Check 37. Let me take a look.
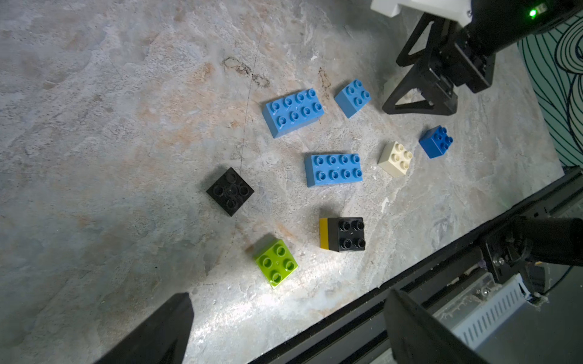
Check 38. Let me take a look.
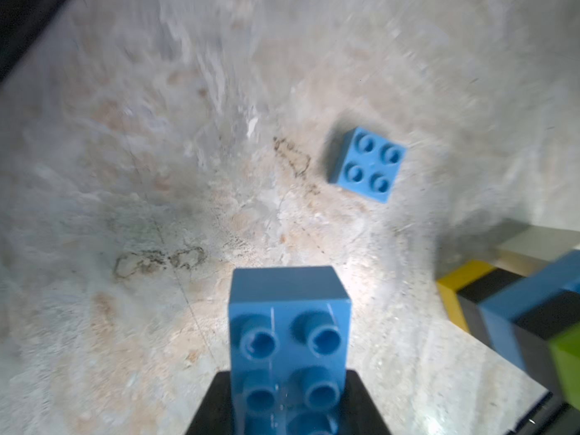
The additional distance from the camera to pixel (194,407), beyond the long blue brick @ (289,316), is 12 cm.
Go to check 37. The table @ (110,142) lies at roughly 18 cm from the camera.
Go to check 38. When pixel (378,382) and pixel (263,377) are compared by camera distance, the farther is pixel (378,382).
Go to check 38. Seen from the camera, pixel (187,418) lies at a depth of 18 cm.
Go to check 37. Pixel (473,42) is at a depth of 20 cm.
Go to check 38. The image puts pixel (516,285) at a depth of 16 cm.
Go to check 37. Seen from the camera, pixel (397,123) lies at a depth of 30 cm.
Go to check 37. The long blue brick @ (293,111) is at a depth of 22 cm.
